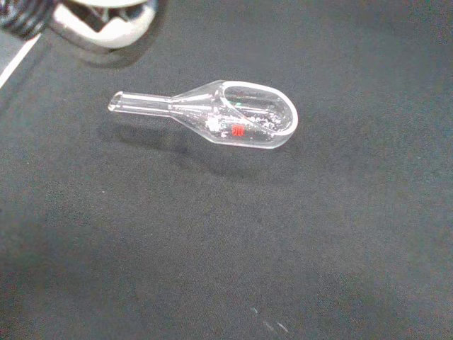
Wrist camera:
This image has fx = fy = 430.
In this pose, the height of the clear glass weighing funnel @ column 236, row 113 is 2.8 centimeters.
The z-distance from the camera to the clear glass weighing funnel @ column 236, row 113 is 23.9 centimeters.
